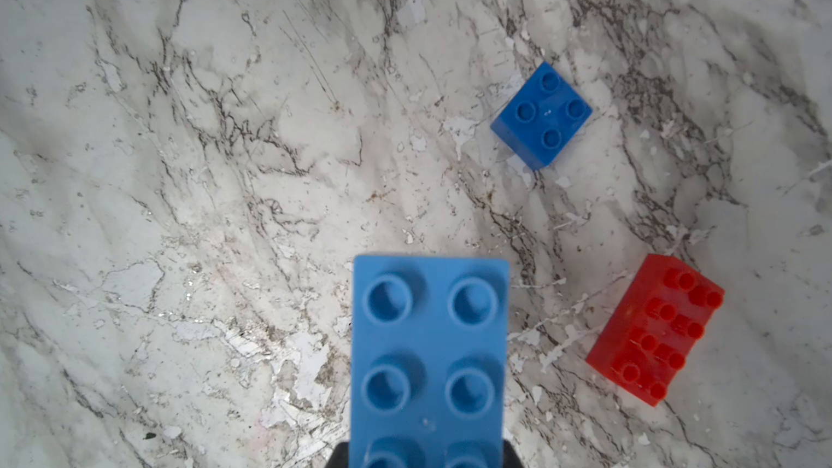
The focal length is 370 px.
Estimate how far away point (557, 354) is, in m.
0.197
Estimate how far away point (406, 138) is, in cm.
18.5
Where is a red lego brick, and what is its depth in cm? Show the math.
Pixel: (671, 301)
Edge pixels: (621, 385), (691, 268)
Size in pixels = √((691 - 621)² + (385 - 268)²) = 136 px
Real size ≈ 6.1 cm
Distance from the camera = focal length · real size / size in pixels = 370 · 6.1 / 136 = 16.6 cm
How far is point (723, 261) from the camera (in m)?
0.195
